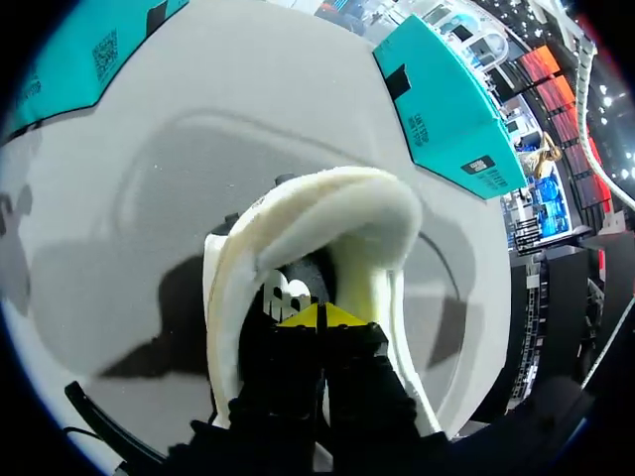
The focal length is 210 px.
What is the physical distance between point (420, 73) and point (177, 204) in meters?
0.357

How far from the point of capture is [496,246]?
0.444 meters

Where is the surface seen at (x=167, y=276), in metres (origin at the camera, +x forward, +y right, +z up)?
(0.112, -0.105, -0.032)

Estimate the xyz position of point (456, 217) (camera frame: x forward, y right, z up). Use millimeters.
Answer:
(315, 237, 19)

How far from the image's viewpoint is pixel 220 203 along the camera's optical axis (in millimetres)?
141

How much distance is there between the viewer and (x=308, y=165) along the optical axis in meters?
0.185

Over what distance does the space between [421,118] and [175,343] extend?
0.372m

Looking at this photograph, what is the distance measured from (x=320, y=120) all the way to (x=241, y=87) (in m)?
0.092

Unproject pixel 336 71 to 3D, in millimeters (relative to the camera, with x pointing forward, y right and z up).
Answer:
(243, 22, 227)

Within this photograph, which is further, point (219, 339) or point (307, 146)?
point (307, 146)

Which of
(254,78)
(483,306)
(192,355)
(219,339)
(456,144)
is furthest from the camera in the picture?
(483,306)

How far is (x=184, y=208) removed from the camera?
0.415 ft

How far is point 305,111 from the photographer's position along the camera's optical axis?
197 millimetres

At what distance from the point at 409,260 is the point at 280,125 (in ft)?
0.651

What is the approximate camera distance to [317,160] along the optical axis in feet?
0.626

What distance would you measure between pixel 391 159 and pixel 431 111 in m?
0.100

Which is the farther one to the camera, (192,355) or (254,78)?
(254,78)

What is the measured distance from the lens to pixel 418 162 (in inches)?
10.62

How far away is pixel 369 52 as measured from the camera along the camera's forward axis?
12.68 inches

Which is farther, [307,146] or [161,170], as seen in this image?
[307,146]

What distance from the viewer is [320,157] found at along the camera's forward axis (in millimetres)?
194

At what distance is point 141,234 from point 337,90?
266mm

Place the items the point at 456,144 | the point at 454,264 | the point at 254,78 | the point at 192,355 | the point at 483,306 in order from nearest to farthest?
the point at 192,355 → the point at 254,78 → the point at 456,144 → the point at 454,264 → the point at 483,306
